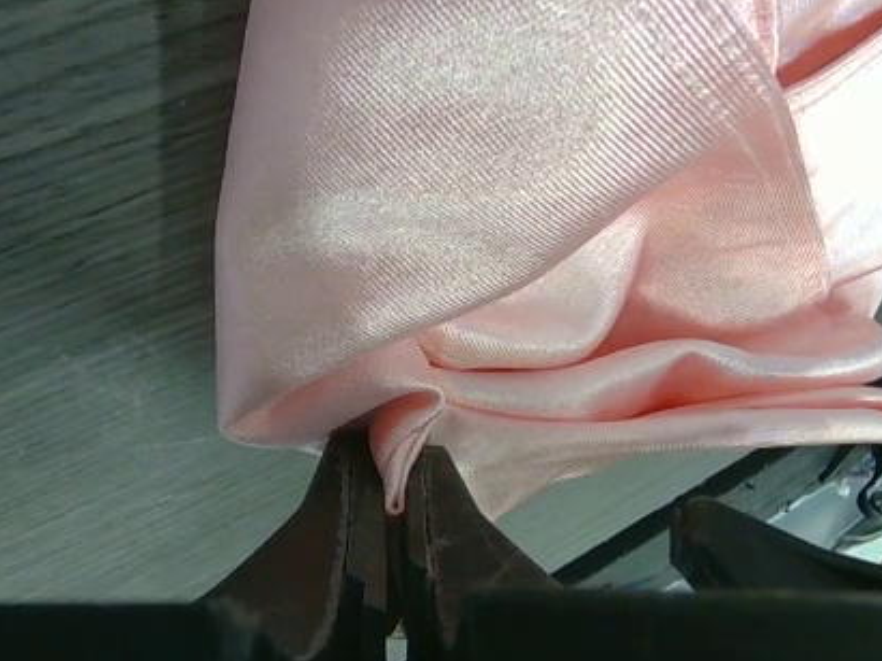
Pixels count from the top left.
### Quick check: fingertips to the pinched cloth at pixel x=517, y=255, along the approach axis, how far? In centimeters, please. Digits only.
0.7

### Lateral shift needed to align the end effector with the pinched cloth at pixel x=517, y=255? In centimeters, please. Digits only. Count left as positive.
-1.9

